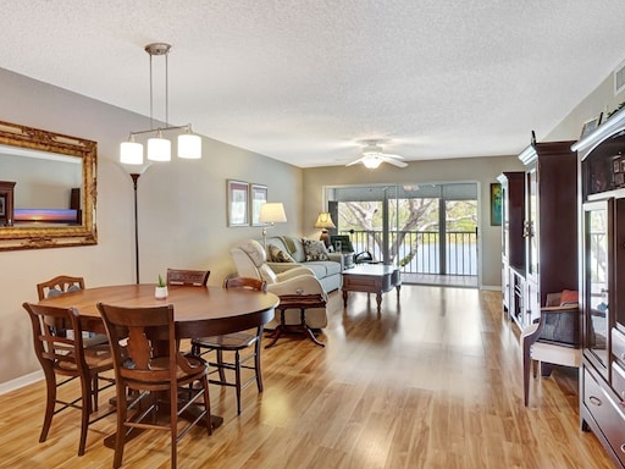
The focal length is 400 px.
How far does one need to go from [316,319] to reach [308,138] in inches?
99.1

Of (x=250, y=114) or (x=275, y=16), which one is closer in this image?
(x=275, y=16)

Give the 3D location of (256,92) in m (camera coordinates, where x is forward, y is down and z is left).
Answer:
(3.54, -1.26, 0.49)

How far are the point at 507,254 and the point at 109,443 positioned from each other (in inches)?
189

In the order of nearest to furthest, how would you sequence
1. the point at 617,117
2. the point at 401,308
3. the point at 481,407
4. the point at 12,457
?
1. the point at 617,117
2. the point at 12,457
3. the point at 481,407
4. the point at 401,308

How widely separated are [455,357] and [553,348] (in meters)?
1.01

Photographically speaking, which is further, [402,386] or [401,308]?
[401,308]

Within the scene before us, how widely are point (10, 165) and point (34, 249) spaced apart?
676mm

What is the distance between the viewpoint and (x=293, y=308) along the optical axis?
428 centimetres

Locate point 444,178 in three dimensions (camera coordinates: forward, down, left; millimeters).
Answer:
(7509, -1040, -2464)

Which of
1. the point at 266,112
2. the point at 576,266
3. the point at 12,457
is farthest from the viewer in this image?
the point at 266,112

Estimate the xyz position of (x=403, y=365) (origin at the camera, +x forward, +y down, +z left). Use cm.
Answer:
(352, 114, -79)

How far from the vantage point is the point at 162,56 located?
2765mm

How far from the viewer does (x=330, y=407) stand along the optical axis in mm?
2740

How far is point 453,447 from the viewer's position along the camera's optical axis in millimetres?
2250

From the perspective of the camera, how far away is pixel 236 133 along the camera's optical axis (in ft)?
17.0

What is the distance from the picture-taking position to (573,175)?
330cm

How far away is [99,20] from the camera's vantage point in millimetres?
2236

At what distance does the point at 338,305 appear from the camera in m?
5.95

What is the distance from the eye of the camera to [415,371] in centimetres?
338

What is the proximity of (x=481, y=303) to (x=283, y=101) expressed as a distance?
428 cm

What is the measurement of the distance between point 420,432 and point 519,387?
1103 mm

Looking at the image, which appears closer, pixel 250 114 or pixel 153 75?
pixel 153 75
